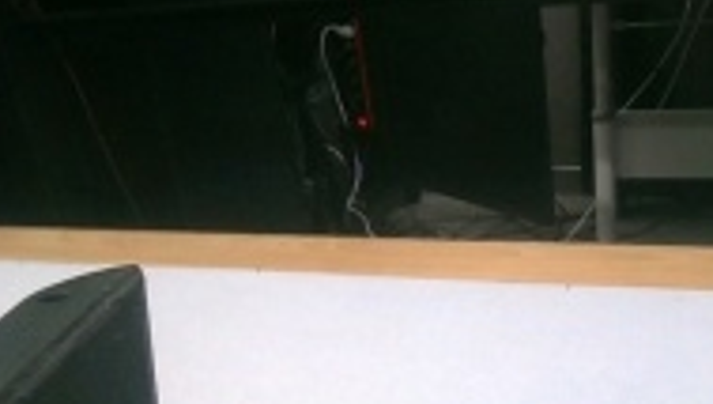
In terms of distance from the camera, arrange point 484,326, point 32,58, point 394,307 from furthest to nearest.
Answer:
point 32,58, point 394,307, point 484,326

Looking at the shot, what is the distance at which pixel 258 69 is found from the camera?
1822 millimetres

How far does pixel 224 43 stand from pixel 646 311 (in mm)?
1471

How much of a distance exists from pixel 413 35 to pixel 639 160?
2.471ft

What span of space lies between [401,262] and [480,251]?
2.21 inches

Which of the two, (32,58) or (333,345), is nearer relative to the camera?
(333,345)

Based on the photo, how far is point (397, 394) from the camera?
0.383m

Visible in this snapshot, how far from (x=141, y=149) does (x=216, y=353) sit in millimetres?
1355

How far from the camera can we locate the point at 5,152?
1619 mm

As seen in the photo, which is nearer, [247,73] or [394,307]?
[394,307]

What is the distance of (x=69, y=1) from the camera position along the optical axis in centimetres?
162.9

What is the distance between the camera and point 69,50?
1.626 meters

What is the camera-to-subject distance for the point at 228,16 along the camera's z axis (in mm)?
1352

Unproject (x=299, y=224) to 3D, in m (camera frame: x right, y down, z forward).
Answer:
(-0.130, 0.056, 1.964)

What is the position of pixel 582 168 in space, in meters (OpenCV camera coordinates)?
(0.624, -0.092, 2.224)

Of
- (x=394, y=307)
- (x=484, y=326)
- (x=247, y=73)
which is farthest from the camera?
(x=247, y=73)

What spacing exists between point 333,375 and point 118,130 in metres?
1.400

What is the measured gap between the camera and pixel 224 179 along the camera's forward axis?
184.4 centimetres

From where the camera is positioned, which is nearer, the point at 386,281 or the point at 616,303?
the point at 616,303

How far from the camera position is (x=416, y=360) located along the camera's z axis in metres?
0.410

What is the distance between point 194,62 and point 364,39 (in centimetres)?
74.1

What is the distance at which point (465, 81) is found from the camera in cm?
226.1

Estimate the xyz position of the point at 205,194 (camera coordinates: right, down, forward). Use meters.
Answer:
(-0.326, -0.014, 1.828)
